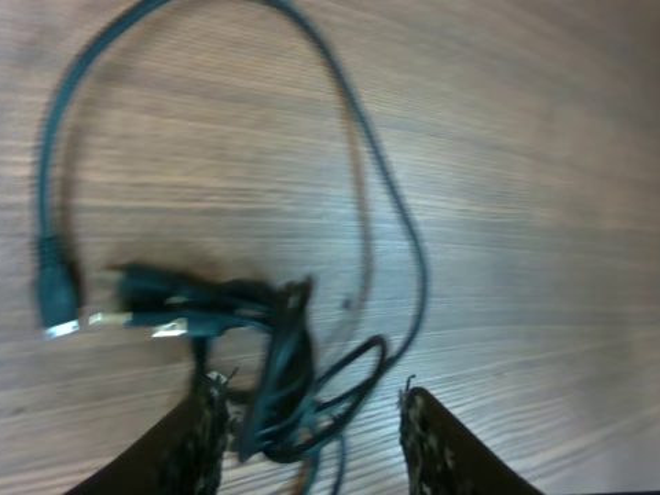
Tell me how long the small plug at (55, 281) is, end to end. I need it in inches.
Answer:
1.7
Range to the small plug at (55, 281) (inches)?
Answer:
7.1
